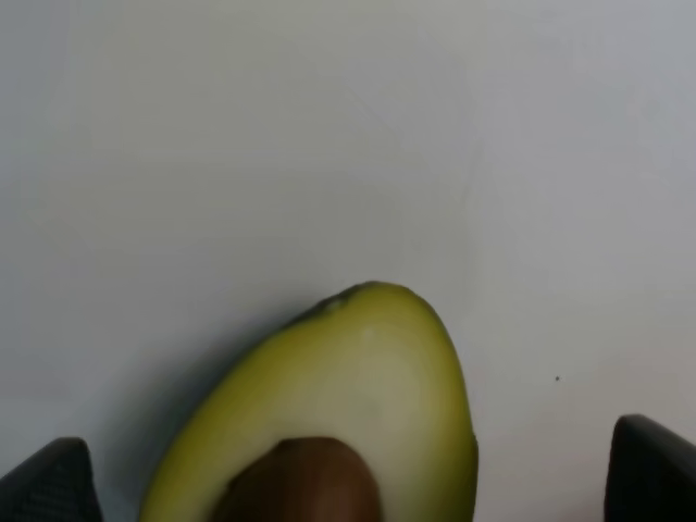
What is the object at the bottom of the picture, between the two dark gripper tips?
A halved avocado
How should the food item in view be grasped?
It should be grasped gently by its sides, as its soft flesh could be crushed.
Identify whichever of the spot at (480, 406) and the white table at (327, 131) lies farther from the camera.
The spot at (480, 406).
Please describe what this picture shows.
The picture shows a halved avocado with its brown pit still in place, lying cut side up on a plain, pale surface between two dark gripper tips.
